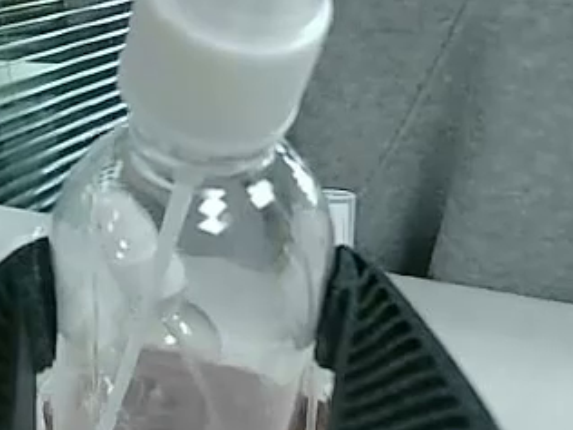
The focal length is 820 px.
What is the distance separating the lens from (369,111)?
47.8 centimetres

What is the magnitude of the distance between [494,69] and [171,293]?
34.2 cm

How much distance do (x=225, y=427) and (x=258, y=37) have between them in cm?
6.8

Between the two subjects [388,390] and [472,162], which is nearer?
[388,390]

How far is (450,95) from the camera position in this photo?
44.6cm

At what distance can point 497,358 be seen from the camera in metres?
0.432

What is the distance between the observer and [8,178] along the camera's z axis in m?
1.072

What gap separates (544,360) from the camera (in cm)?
42.6

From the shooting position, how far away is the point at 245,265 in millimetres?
120

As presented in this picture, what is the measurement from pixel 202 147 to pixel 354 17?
1.224 feet

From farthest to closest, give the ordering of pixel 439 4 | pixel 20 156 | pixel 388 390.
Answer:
pixel 20 156, pixel 439 4, pixel 388 390

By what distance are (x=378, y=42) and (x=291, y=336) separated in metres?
0.354

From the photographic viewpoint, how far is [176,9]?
0.094 meters

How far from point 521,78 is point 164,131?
1.146 ft

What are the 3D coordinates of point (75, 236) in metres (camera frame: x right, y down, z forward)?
(-0.032, 0.003, 0.121)

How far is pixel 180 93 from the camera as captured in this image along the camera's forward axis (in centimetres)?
10.0

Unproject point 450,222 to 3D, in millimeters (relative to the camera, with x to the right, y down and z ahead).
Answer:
(92, 4, 474)

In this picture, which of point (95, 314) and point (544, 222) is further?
point (544, 222)

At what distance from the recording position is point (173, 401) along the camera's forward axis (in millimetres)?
131

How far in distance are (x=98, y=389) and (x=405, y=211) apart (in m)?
0.383

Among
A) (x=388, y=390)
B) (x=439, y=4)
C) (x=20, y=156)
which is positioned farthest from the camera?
(x=20, y=156)

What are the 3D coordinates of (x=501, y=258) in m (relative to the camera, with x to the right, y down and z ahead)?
(0.117, 0.023, 0.468)
